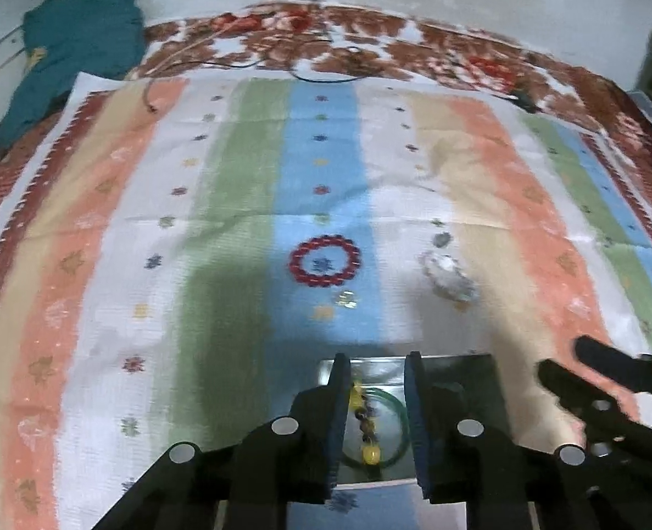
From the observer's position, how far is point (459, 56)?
2.341ft

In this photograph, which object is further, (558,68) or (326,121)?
(558,68)

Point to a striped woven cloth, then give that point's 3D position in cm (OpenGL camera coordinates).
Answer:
(426,183), at (13.4, 11.2, -43.7)

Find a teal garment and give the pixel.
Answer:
(80, 40)

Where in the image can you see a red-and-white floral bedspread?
[426, 51]

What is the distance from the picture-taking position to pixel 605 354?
0.138 metres

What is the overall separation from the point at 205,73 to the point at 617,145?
3.603ft

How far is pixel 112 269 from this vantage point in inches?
12.93

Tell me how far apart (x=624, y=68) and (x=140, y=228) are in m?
1.509

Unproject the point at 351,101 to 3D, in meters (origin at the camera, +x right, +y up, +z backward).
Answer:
(0.037, 0.296, -0.561)

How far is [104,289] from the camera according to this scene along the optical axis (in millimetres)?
314

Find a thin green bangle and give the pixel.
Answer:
(401, 414)

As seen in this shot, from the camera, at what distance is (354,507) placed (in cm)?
21.4

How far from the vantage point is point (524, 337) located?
1.027ft

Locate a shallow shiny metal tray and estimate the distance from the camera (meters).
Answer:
(475, 365), 0.245 meters

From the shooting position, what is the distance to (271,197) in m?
0.408

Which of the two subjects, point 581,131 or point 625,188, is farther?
point 581,131

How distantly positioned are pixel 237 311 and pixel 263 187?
175 millimetres

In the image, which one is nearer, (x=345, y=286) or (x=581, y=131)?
(x=345, y=286)

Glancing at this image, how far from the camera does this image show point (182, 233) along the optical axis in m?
0.363

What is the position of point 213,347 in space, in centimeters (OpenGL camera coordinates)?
(-10.3, -7.3, -28.8)

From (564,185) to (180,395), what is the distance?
0.663m
